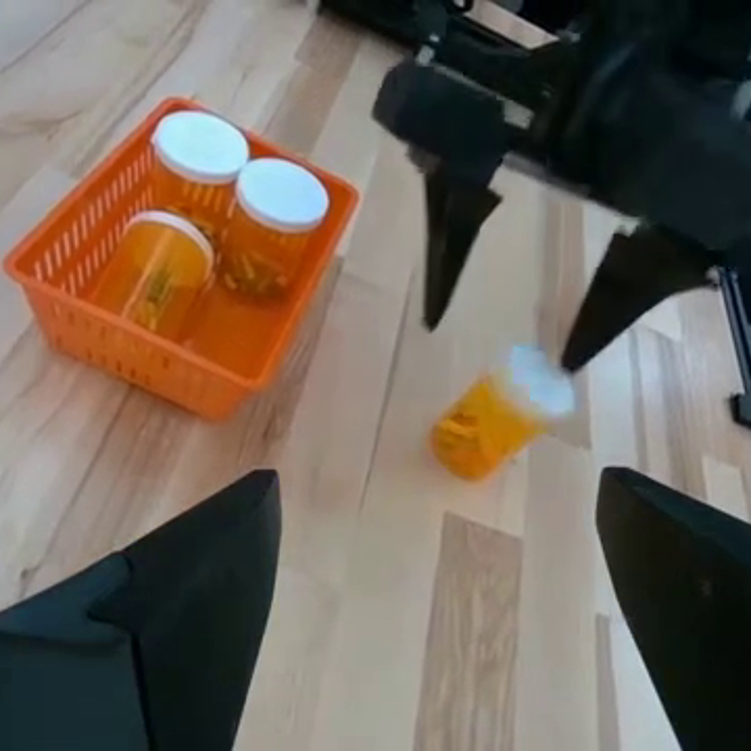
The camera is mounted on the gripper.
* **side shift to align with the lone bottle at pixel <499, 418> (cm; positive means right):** 4.4
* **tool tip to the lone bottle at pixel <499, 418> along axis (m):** 0.201
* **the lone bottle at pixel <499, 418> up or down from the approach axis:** down
